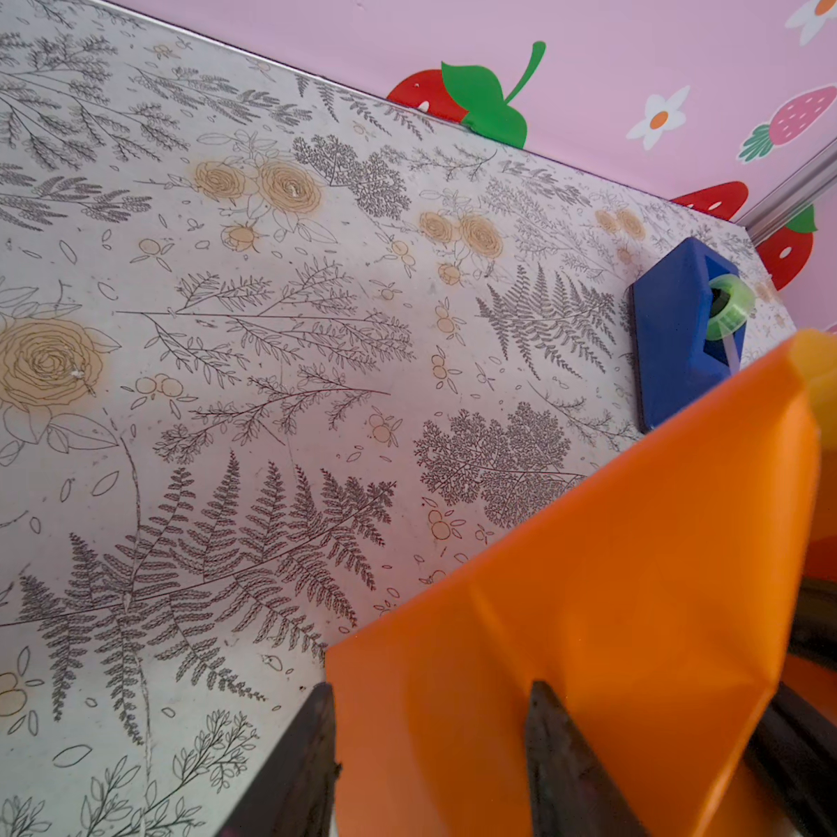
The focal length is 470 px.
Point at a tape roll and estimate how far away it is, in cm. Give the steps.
Position in the image: (734, 298)
Endpoints: (729, 334), (734, 275)
Size in the image = √((734 − 729)² + (334 − 275)²) = 59 px
Physical size ≈ 4.4 cm
Depth = focal length × physical size / size in the image = 470 × 4.4 / 59 = 35.1 cm
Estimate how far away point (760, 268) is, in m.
0.610
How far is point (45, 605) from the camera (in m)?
0.174
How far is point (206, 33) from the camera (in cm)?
33.4
